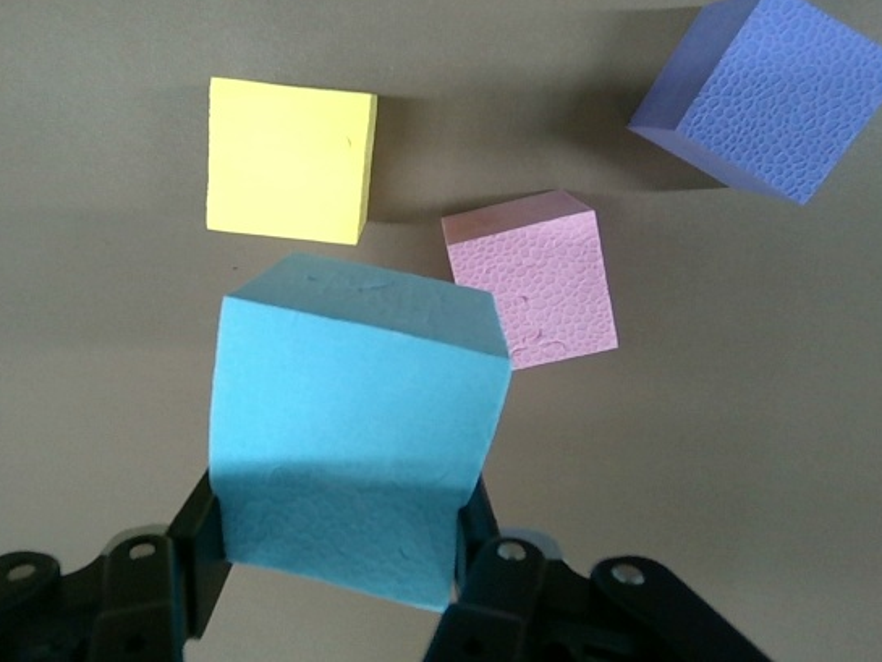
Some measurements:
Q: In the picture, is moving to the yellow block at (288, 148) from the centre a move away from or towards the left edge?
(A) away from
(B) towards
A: (B)
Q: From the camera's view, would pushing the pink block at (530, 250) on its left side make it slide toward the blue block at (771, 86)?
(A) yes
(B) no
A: (A)
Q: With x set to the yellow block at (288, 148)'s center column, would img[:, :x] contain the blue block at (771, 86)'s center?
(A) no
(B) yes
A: (A)
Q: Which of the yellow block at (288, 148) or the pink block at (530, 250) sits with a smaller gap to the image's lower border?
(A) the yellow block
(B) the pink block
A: (B)
